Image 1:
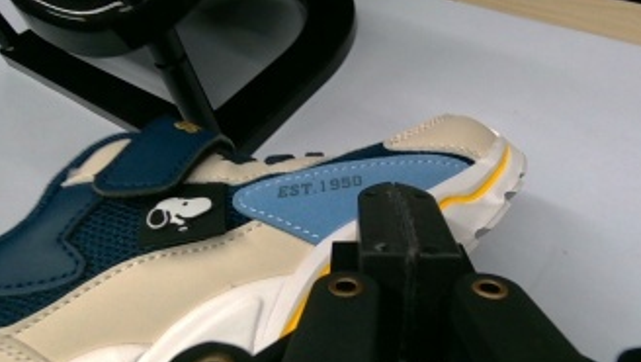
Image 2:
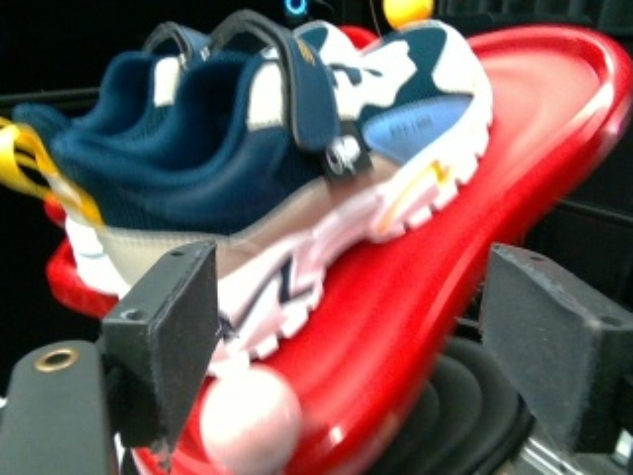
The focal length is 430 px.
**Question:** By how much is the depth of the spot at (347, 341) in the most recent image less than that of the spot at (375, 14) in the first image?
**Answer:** 6.6 inches

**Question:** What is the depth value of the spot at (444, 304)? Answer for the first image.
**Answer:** 3.0 inches

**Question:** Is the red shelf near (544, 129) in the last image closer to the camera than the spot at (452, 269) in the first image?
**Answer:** no

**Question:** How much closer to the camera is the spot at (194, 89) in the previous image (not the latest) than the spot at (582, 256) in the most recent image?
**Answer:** 48.1 inches

